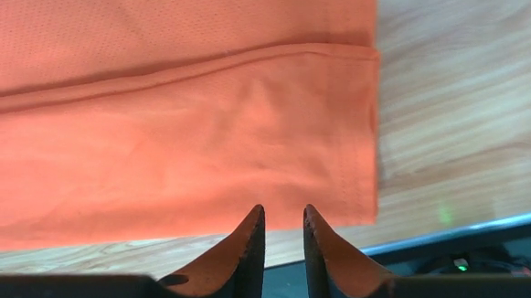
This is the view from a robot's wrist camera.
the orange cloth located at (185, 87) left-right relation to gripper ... left
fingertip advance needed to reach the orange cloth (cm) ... 3.8
